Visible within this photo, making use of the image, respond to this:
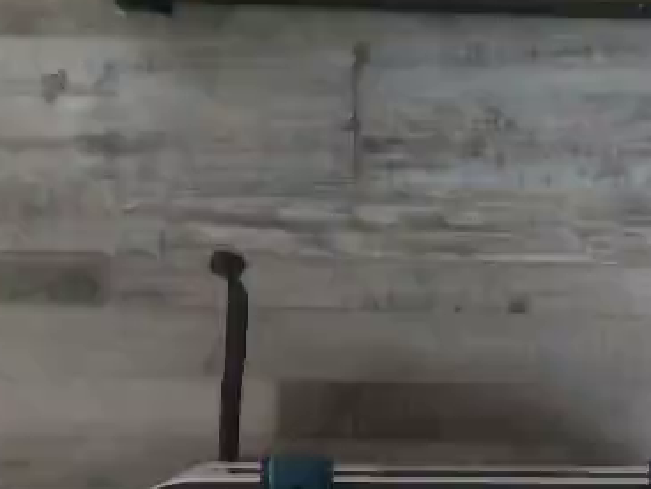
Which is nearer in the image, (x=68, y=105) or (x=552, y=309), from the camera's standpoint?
(x=552, y=309)

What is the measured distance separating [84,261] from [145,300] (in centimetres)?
6.8

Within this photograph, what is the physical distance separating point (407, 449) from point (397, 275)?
0.161 metres

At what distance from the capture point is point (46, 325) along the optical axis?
1019 millimetres

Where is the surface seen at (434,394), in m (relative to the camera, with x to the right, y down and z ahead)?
(0.100, 0.138, 0.973)

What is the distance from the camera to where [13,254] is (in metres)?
1.027

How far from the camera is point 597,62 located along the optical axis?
3.227 ft

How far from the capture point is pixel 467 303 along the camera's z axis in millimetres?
976

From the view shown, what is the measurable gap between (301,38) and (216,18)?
81mm

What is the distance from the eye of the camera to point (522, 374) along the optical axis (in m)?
0.965

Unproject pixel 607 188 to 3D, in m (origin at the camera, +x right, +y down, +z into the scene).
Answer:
(0.260, -0.052, 0.971)

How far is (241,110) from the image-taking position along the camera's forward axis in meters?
1.014

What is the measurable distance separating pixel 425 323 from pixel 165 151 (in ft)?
0.952

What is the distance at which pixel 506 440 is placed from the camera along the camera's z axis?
962mm

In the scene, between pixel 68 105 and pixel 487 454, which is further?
pixel 68 105

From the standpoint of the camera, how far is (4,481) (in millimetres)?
1012

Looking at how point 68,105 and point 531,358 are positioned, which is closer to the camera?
point 531,358

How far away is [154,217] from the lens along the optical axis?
1.015 metres

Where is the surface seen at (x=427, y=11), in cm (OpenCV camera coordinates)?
(9.5, -21.5, 100.4)

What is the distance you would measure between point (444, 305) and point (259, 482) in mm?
358

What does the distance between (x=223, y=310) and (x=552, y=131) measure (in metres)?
0.347
